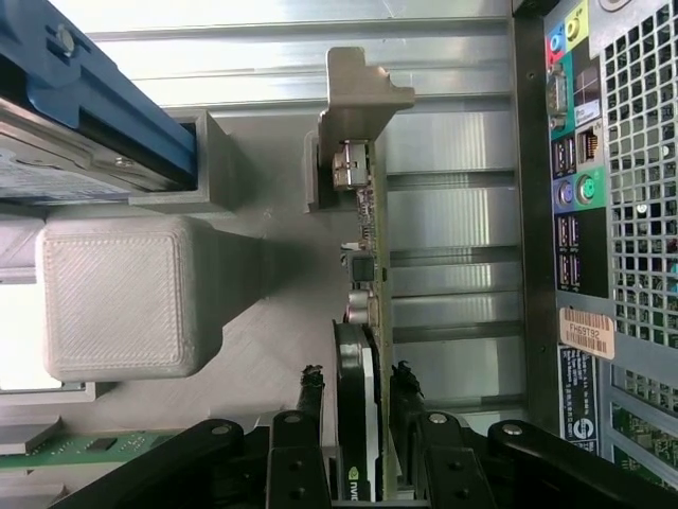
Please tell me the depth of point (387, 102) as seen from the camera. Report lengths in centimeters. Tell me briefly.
From the viewpoint of this photo, point (387, 102) is 9 centimeters away.
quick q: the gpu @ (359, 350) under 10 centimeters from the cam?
No
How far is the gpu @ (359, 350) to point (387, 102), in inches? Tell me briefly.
Taking depth into account, the gpu @ (359, 350) and point (387, 102) are 3 inches apart.
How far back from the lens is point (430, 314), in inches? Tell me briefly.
The distance between the lens and point (430, 314) is 9 inches.
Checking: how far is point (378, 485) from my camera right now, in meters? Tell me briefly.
Point (378, 485) lies at roughly 0.14 meters from the camera.
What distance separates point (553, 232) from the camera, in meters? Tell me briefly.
From where the picture was taken, point (553, 232) is about 0.20 meters away.
